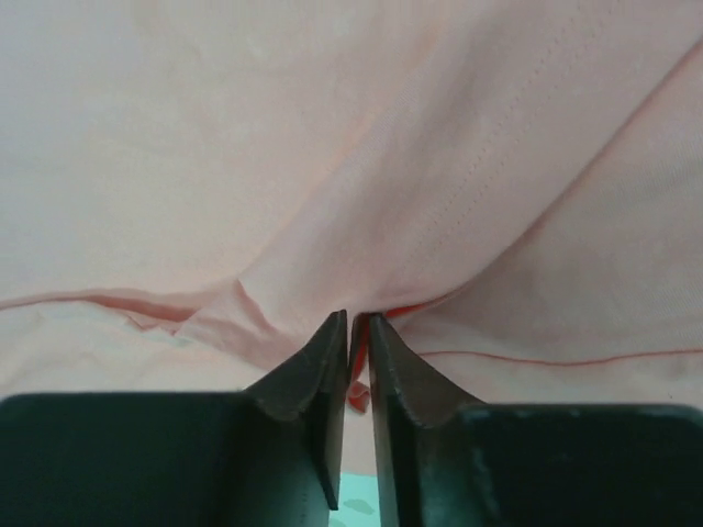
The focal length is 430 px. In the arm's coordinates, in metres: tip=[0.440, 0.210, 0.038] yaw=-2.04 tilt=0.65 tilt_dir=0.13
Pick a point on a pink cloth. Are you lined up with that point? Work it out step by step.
Pink cloth: at (231, 172)
Going straight down, the gripper lands at: (371, 306)
Error right in the picture ≈ -0.063 m
Error up in the picture ≈ 0.045 m
Picture right, in the arm's axes = (cos(yaw), sin(yaw)) = (cos(-2.04), sin(-2.04)) = (-0.452, -0.892)
Picture up, in the arm's axes = (-sin(yaw), cos(yaw)) = (0.892, -0.452)
Move = error right * picture right + error up * picture up = -0.063 * (-0.452, -0.892) + 0.045 * (0.892, -0.452) = (0.069, 0.036) m
Goal = tip + move = (0.440, 0.210) + (0.069, 0.036) = (0.509, 0.246) m
Distance to move = sqrt(0.069^2 + 0.036^2) = 0.078 m
Lined up (within 0.02 m)? 0.078 >= 0.02, so no
